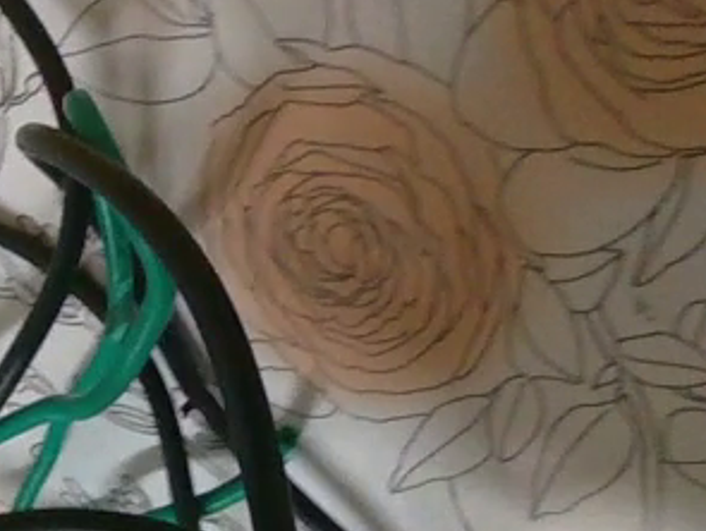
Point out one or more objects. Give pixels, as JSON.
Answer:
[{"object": "green cable", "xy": [108, 348]}]

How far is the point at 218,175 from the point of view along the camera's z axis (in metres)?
0.108

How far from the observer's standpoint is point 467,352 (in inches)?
3.91

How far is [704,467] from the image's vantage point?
0.298ft

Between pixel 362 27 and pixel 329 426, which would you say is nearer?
pixel 362 27

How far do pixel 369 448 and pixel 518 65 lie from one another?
49mm

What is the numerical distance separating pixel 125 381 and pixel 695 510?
6.9 centimetres

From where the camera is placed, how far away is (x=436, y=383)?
4.05 inches

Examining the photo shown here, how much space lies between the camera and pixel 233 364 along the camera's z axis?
76 millimetres

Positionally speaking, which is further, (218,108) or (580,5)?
(218,108)

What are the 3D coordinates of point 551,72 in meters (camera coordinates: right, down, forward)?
(0.017, -0.017, 0.084)

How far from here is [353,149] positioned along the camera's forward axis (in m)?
0.097

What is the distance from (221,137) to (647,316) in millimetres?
49

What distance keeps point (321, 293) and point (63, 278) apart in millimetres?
36

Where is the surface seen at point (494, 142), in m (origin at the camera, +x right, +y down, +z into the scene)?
(0.013, -0.012, 0.089)

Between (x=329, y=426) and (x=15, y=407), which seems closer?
(x=329, y=426)

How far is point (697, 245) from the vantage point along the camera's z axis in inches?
3.29

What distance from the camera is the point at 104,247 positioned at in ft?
0.388
